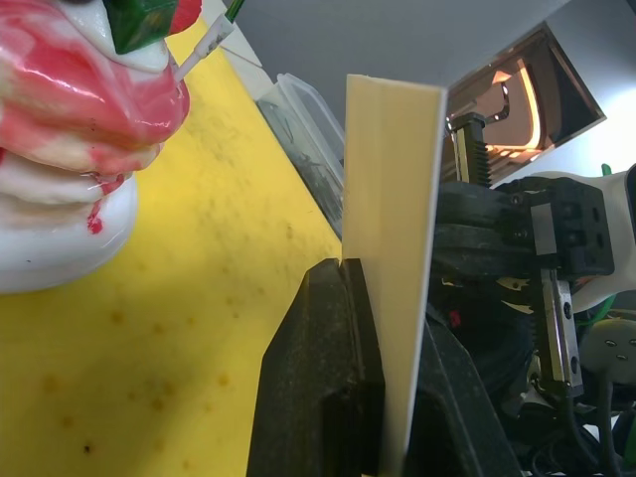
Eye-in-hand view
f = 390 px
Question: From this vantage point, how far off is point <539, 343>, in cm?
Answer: 14.5 cm, roughly.

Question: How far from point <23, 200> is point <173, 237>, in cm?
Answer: 8.2 cm or so.

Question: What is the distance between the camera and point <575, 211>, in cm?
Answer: 14.2 cm.

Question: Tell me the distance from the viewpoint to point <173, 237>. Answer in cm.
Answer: Depth: 19.2 cm.

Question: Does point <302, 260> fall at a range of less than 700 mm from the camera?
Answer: Yes

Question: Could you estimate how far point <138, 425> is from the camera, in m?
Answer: About 0.128 m.

